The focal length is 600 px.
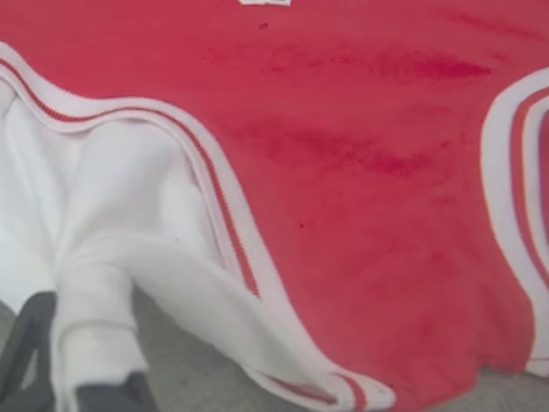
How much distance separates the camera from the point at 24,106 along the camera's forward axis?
6.87 inches

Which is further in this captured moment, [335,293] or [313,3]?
[313,3]

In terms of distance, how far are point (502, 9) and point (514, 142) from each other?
0.080m

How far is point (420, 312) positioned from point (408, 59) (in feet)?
0.326

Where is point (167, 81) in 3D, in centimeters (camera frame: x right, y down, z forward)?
(-3.6, -4.3, 20.7)

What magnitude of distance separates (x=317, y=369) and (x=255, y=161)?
71mm

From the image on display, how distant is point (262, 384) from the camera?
0.499 feet

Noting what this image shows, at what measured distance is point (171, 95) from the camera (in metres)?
0.201

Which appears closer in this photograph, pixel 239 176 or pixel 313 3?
pixel 239 176

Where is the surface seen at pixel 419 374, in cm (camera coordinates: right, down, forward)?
(3.7, 4.4, 16.9)

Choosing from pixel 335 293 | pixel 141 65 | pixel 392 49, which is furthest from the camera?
pixel 392 49

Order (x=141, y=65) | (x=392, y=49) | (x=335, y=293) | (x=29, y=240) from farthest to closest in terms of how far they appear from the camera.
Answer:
1. (x=392, y=49)
2. (x=141, y=65)
3. (x=335, y=293)
4. (x=29, y=240)

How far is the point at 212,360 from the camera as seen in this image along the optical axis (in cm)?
15.7

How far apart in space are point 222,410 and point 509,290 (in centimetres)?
8.7

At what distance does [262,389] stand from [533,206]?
0.329 ft

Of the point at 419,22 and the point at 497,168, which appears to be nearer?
the point at 497,168

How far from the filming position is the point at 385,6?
0.846 feet

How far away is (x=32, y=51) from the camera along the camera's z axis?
19.9cm

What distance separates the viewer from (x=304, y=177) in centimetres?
19.9

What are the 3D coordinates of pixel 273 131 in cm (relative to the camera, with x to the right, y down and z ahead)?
(-0.1, -2.4, 20.2)

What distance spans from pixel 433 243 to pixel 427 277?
0.012m

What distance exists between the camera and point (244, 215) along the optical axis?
181mm

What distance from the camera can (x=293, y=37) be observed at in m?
0.233
